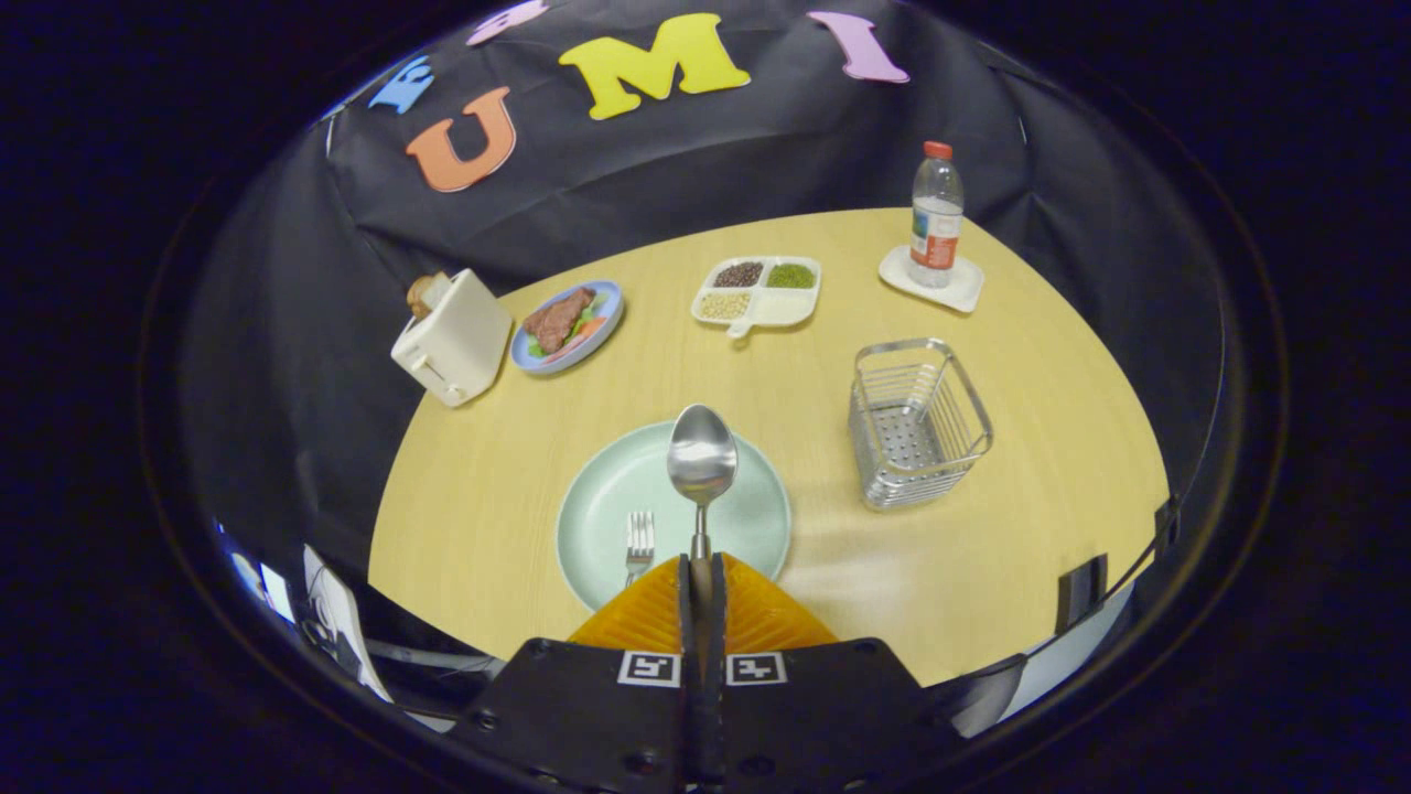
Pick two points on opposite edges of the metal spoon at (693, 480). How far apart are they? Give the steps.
Physical size ≈ 2.8 cm
Edges: (669, 475), (728, 489)
Apparent size = √((728 - 669)² + (489 - 475)²) = 61 px
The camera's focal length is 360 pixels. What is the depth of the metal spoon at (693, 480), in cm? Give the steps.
Distance = focal length × physical size / apparent size = 360 × 2.8 / 61 = 16.5 cm
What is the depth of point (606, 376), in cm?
42.0
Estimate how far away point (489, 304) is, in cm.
51.4
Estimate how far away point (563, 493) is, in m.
0.324
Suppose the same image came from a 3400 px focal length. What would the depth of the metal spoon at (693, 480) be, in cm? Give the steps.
Distance = focal length × physical size / apparent size = 3400 × 2.8 / 61 = 156.1 cm
